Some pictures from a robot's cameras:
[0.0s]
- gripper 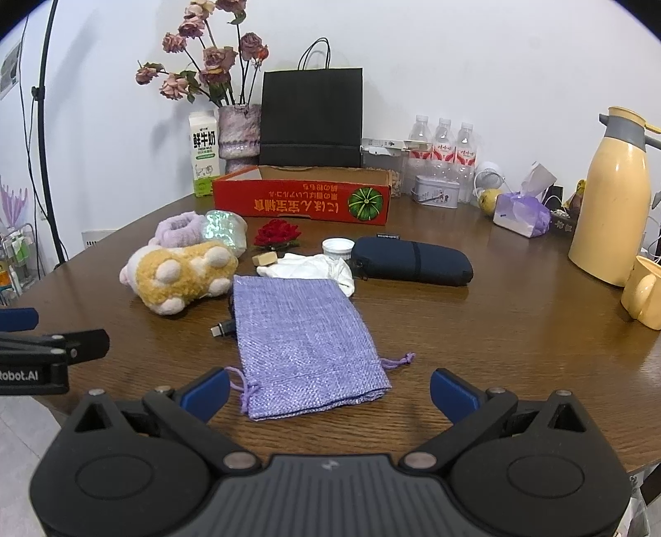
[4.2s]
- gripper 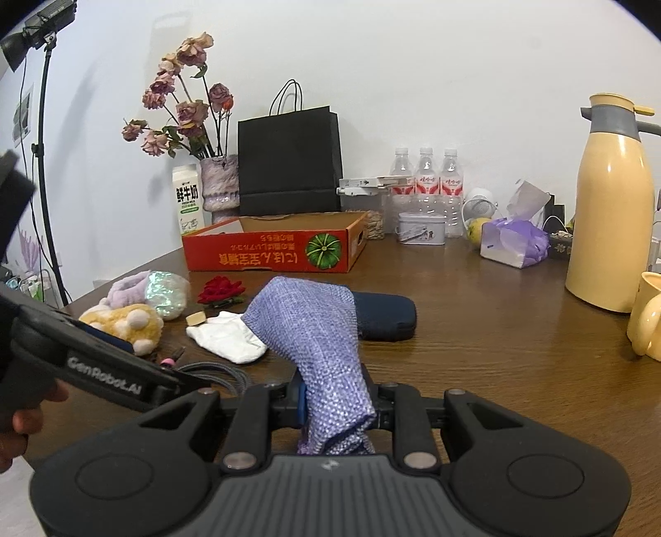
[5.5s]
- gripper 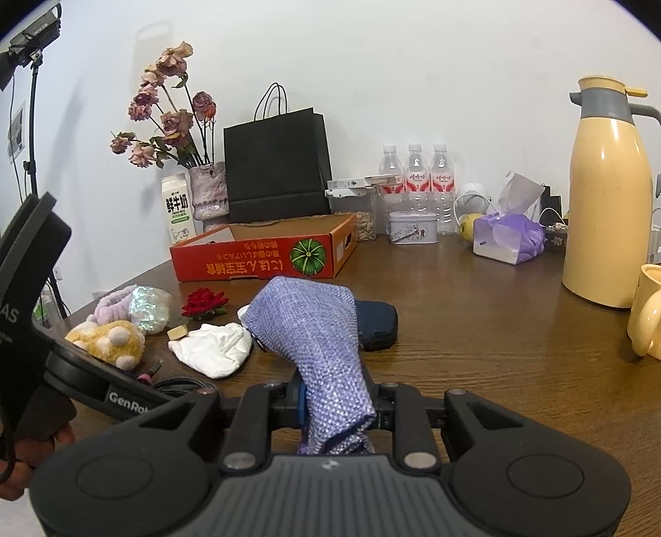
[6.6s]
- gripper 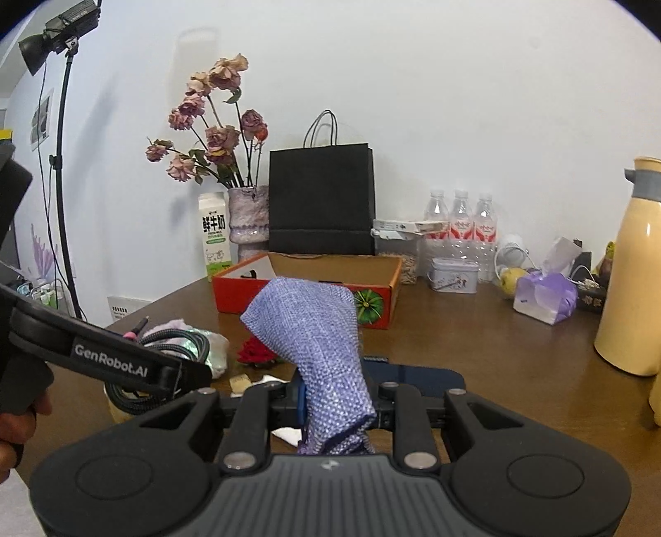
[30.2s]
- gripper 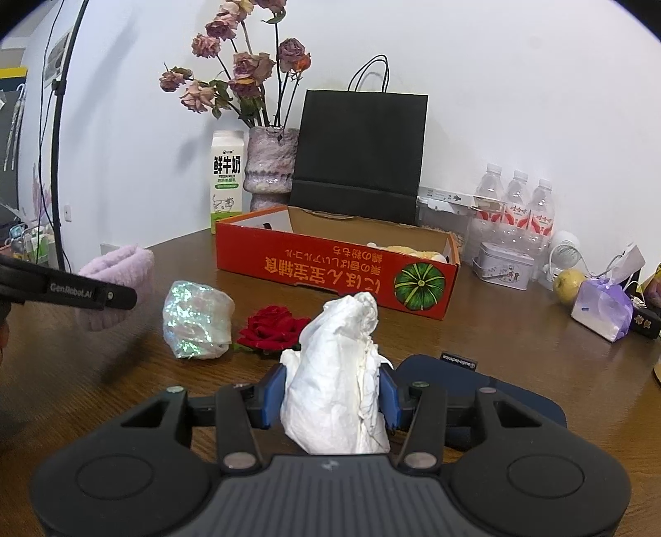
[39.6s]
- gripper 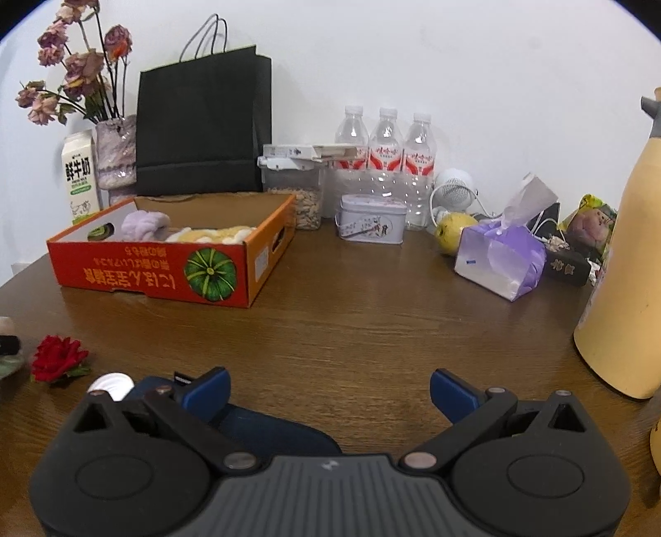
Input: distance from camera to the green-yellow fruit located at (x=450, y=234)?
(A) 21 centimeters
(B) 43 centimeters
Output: (B)
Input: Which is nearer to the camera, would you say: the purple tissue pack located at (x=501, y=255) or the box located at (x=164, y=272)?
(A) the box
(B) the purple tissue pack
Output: (A)
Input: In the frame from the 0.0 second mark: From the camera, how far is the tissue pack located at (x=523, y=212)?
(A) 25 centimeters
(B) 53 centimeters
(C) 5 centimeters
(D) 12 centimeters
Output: (B)
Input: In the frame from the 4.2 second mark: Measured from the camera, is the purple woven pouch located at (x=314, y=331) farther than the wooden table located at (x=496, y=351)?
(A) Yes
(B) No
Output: (B)
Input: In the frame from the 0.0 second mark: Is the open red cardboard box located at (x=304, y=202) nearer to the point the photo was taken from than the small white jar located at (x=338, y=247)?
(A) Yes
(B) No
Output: (B)
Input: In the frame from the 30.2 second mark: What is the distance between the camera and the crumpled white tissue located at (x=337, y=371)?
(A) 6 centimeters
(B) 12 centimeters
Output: (B)
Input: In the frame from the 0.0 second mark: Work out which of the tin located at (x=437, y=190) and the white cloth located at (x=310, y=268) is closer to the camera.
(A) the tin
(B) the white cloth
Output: (B)
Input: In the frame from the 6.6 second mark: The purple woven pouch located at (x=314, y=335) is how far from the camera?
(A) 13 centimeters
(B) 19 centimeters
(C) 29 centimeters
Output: (A)
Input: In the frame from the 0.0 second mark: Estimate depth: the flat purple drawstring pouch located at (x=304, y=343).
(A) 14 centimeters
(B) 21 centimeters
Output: (B)
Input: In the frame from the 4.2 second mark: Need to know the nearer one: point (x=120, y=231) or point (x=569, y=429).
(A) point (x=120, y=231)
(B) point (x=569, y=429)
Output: (B)
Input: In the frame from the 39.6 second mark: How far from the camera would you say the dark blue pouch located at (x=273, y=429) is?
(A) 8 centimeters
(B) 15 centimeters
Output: (B)
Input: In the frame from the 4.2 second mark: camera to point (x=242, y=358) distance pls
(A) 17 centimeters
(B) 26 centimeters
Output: (B)
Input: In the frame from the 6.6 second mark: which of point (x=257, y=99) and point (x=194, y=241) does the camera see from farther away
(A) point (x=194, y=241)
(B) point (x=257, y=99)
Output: (A)
